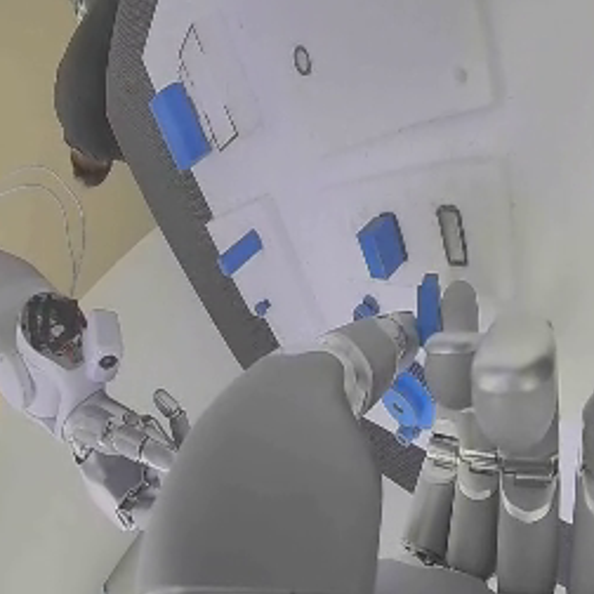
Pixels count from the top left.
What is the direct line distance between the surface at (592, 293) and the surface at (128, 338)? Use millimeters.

1634mm

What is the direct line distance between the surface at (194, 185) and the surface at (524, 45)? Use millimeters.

376mm

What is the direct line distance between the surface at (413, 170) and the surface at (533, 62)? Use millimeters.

63mm

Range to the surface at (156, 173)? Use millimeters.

508mm

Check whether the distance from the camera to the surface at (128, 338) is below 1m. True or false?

false

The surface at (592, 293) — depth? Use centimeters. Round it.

9cm

